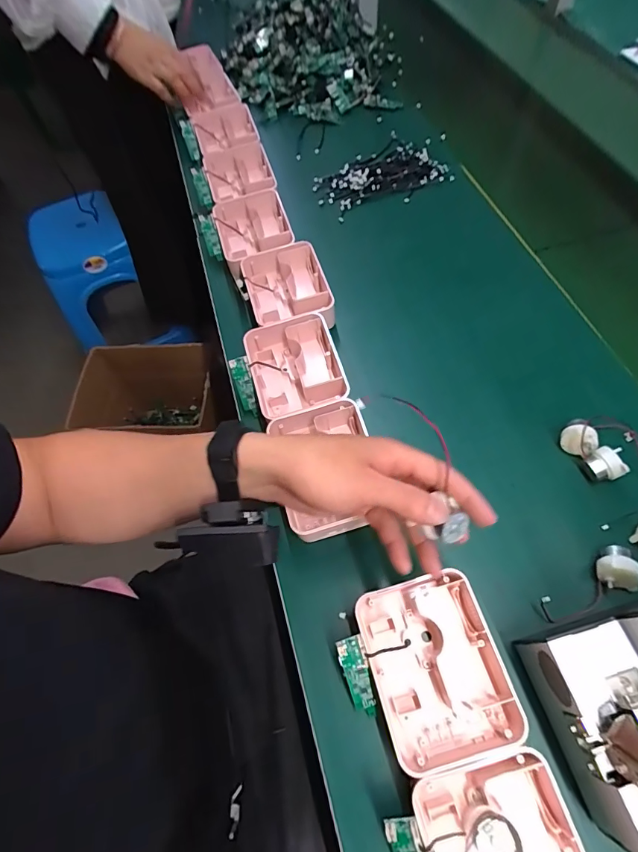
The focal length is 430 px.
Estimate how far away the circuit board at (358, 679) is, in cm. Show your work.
Edges: (346, 638), (370, 715)
Physical span ≈ 6.7 cm
Span in the image = √((370 - 346)² + (715 - 638)²) = 81 px
Depth = focal length · physical span / span in the image = 430 · 6.7 / 81 = 35.6 cm
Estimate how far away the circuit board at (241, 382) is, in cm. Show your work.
Edges: (240, 356), (254, 416)
Physical span ≈ 7.2 cm
Span in the image = √((254 - 240)² + (416 - 356)²) = 62 px
Depth = focal length · physical span / span in the image = 430 · 7.2 / 62 = 49.9 cm
